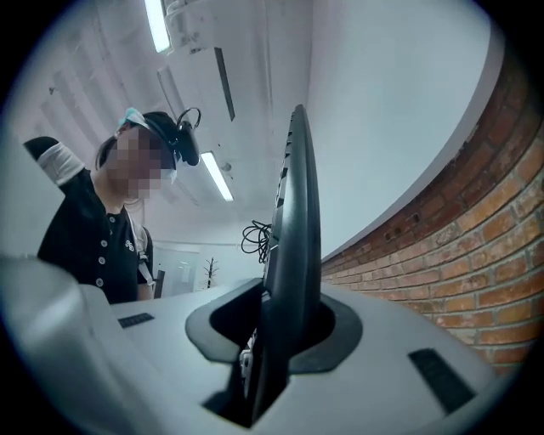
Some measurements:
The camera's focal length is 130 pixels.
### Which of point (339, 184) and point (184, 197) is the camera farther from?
point (184, 197)

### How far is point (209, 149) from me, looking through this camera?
2.02 m

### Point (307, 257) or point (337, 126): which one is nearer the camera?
point (307, 257)

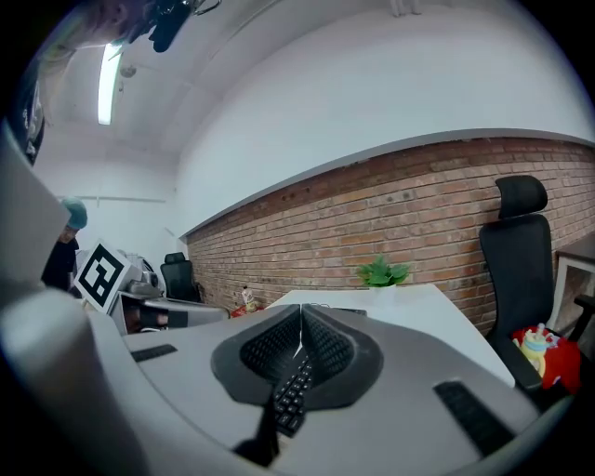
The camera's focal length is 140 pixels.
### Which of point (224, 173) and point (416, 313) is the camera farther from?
point (224, 173)

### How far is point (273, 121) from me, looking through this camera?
0.84 m

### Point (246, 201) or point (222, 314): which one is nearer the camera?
point (222, 314)

